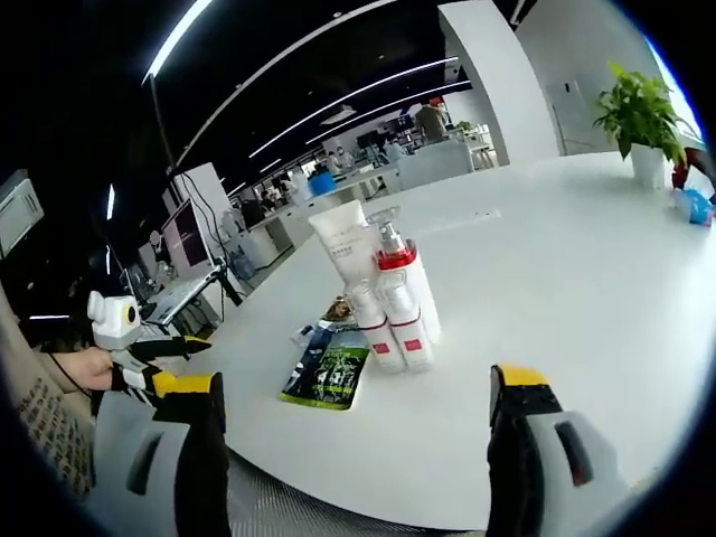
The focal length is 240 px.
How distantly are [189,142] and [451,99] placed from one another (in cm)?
535.7

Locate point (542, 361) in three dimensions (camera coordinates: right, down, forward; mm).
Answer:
(186, 94, 167)

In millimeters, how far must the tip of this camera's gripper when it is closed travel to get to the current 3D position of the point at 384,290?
79

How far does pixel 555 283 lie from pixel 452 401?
214 millimetres

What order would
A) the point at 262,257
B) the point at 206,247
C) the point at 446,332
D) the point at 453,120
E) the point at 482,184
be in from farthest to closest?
the point at 453,120, the point at 262,257, the point at 482,184, the point at 206,247, the point at 446,332

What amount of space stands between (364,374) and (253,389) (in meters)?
0.186

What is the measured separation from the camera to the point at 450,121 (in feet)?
14.280

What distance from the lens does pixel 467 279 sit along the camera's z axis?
340mm

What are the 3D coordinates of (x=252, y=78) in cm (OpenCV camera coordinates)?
(-123.8, -225.3, 192.1)

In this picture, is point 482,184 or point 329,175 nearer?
point 482,184

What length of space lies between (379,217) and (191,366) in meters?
0.560

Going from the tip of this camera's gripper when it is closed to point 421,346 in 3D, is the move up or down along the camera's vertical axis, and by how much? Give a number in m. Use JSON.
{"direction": "down", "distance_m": 0.020}

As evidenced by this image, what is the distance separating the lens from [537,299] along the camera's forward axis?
23.5cm

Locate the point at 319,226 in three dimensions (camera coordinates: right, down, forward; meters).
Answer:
(-0.038, -0.043, 0.241)

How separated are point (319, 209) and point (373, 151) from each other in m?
2.642

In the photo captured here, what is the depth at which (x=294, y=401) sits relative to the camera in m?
0.262

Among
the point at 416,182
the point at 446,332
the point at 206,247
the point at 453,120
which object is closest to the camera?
the point at 446,332

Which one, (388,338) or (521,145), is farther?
(521,145)

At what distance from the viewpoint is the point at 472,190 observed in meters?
0.702

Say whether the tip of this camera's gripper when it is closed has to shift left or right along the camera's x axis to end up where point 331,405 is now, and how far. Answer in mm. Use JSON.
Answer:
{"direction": "left", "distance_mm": 40}

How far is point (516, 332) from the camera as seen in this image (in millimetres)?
215

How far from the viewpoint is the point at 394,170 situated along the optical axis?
2271 millimetres

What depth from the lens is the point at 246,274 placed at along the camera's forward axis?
3.589 m

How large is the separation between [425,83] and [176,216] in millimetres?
5608

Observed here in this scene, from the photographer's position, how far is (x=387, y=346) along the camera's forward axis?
224mm

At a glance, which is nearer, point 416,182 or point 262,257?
point 416,182

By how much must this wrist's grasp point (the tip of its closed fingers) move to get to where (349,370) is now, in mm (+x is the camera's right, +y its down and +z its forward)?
(-20, 73, 147)
